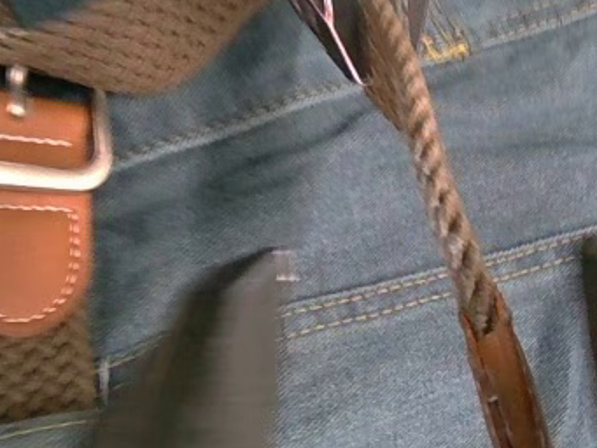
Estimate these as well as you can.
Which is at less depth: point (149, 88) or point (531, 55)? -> point (149, 88)
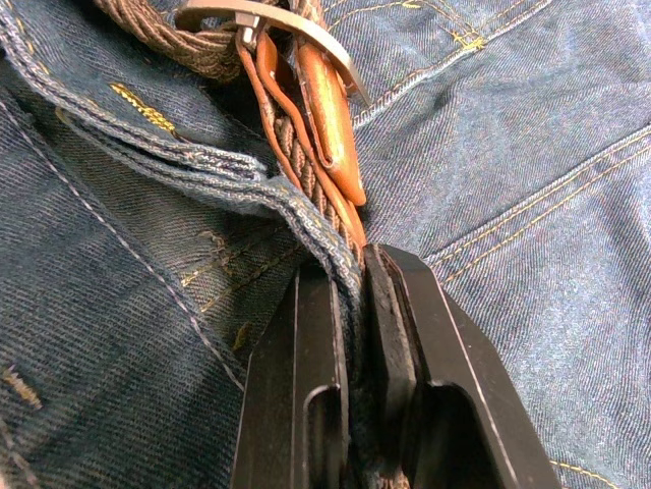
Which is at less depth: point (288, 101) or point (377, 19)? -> point (288, 101)
